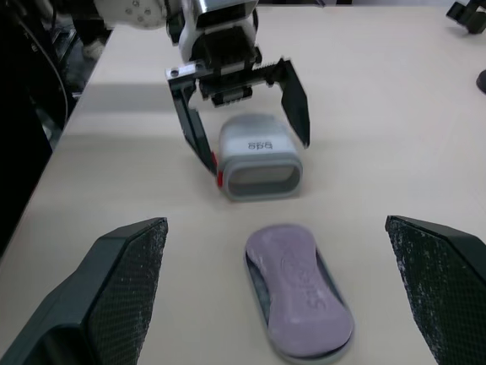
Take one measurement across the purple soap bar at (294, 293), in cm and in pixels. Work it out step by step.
Real span ≈ 8.6 cm
Endpoints: (263, 228), (323, 353)
Span in pixels = sqrt((323 - 263)^2 + (353 - 228)^2) = 139 px
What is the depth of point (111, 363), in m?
0.06
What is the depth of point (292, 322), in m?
0.18
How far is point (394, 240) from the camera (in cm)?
10.0
